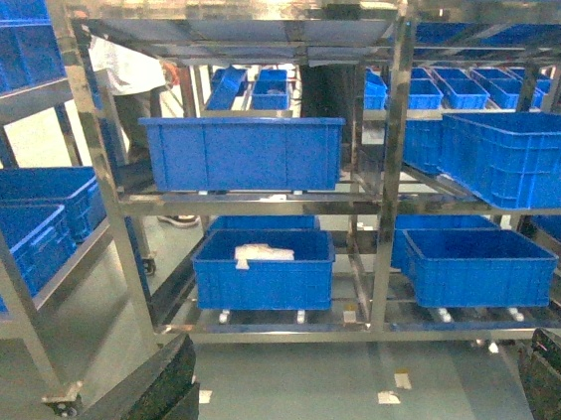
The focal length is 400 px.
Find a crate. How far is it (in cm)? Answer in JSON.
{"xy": [299, 283], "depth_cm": 120.9}
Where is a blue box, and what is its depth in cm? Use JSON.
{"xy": [197, 153], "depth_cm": 95.7}
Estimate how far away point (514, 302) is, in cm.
127.7
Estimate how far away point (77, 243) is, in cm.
134.7
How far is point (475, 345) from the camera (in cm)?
150.6
